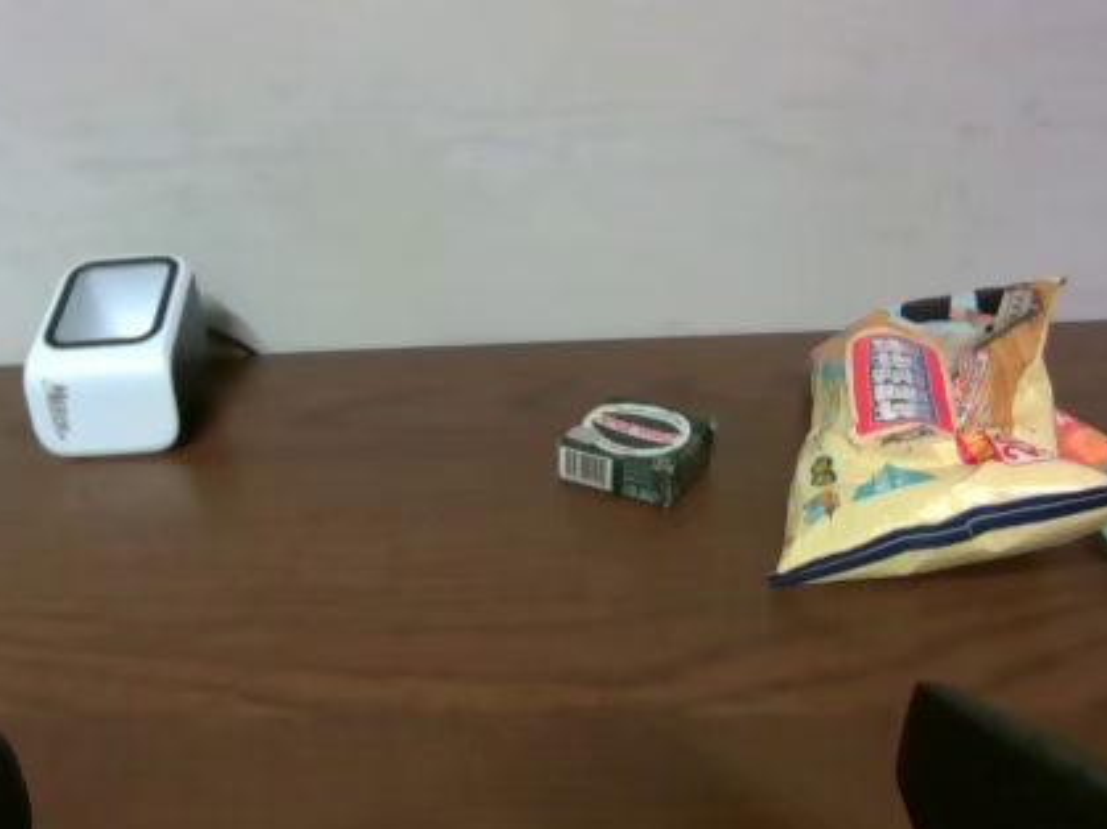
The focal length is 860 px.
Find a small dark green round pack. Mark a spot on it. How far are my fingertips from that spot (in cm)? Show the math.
Where the fingertips would meet: at (434, 786), depth ≈ 9.5 cm
Small dark green round pack: at (638, 452), depth ≈ 43.2 cm
Forward = object depth − fingertip depth = 43.2 − 9.5 = 33.7 cm
Right of the fingertips ≈ 10.2 cm
Down from the fingertips ≈ -4.4 cm
Total distance = √(forward² + right² + down²) = √(33.7² + 10.2² + (-4.4)²) = 35.5 cm
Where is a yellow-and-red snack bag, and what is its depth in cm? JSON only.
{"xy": [933, 434], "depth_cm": 37.3}
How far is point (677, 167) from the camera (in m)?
0.551
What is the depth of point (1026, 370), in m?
0.418
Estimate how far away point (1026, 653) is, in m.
0.327
